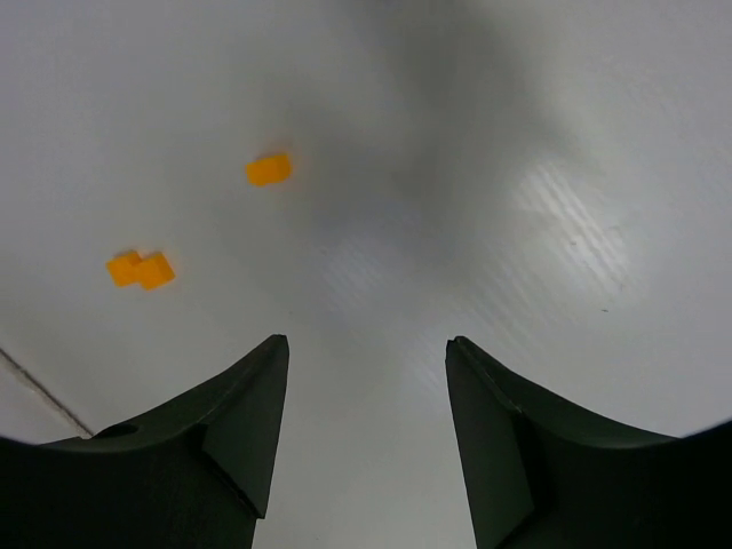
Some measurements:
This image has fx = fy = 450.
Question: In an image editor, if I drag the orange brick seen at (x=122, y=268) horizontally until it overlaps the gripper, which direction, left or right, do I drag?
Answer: right

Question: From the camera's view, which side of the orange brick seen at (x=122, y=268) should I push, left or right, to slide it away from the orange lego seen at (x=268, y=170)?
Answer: right

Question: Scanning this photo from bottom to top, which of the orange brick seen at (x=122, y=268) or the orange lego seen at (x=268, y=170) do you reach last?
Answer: the orange lego

